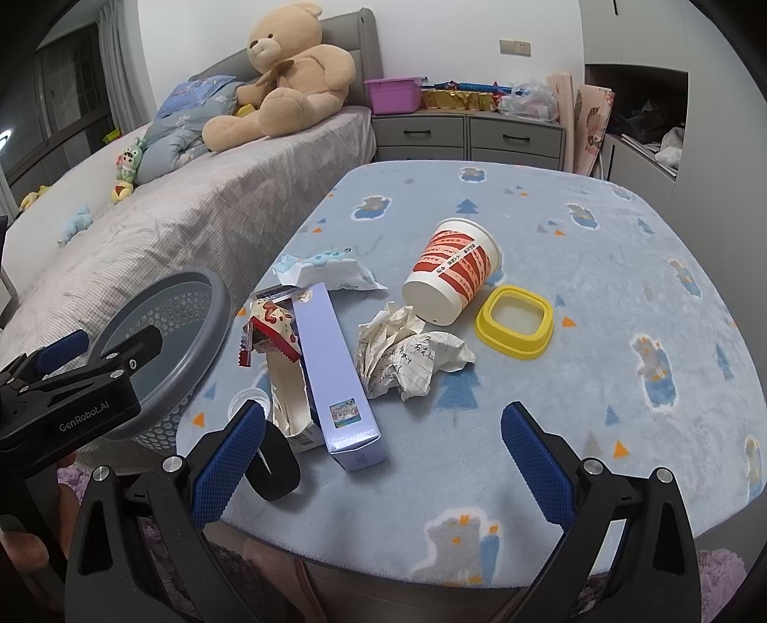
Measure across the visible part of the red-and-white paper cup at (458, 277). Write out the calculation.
True span ≈ 5.9 cm
Endpoints: (422, 253), (479, 291)
Apparent span = sqrt((479 - 422)^2 + (291 - 253)^2) = 69 px
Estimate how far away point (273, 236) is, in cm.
73.9
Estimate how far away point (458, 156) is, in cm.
122.7
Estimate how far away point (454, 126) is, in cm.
111.8
